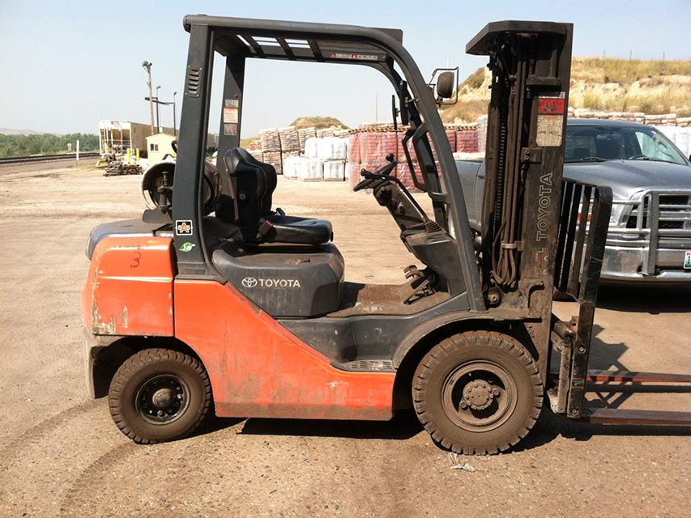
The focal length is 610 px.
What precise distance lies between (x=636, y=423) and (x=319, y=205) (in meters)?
15.9

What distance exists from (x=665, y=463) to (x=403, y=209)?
237cm

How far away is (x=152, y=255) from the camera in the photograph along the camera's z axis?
380cm

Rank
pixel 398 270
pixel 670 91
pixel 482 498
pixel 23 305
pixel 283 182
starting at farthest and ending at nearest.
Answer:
pixel 670 91
pixel 283 182
pixel 398 270
pixel 23 305
pixel 482 498

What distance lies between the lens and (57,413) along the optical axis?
459 centimetres

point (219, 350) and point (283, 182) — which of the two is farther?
point (283, 182)

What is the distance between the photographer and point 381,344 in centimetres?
409

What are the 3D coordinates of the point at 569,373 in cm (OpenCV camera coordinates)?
(143, 73, 387)

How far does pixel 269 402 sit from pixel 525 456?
67.5 inches

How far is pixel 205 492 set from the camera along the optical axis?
3533 millimetres

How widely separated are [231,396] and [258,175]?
1473 mm

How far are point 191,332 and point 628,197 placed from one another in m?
5.41

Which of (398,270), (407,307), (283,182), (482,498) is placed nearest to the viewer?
(482,498)

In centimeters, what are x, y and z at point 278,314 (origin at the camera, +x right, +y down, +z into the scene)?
(-43, 36, 392)

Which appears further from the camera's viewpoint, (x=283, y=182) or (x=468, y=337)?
(x=283, y=182)

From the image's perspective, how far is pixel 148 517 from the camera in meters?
3.29

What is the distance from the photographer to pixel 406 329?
4023 mm

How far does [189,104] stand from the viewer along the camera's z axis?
12.1 feet

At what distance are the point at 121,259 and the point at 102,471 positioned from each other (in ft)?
4.32

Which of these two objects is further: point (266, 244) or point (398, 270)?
point (398, 270)

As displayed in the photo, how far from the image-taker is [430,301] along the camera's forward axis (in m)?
4.14

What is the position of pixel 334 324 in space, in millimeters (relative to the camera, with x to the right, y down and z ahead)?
(-68, 425, 3965)

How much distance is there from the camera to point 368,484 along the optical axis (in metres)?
3.64
